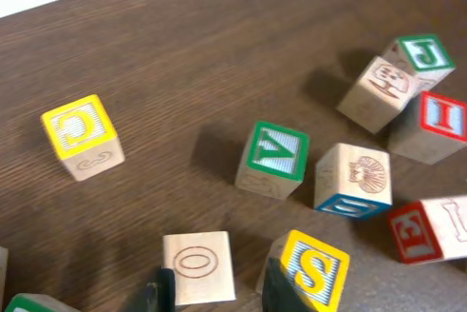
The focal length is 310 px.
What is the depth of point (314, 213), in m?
0.18
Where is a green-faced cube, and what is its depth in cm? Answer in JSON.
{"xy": [275, 152], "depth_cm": 16.4}
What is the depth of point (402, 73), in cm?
19.3
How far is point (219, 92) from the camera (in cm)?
21.4
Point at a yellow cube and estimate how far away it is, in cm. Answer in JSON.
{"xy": [81, 132], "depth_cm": 15.9}
